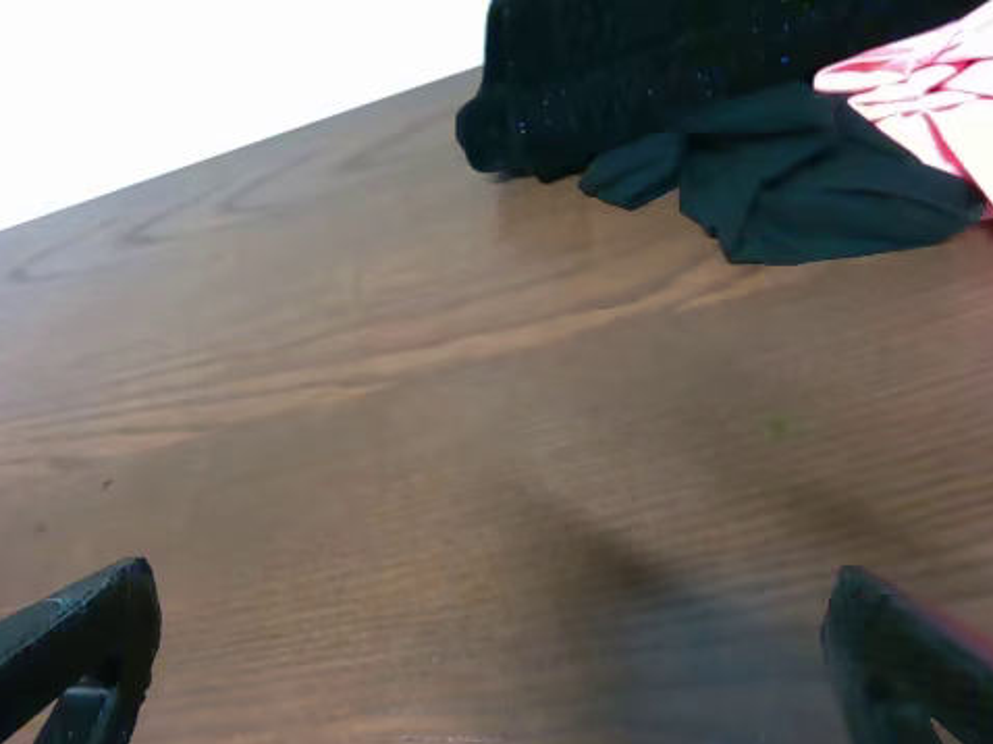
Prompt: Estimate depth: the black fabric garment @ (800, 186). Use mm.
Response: I'd estimate 321 millimeters.

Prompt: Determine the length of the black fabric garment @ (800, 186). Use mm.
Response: Around 155 millimeters long.

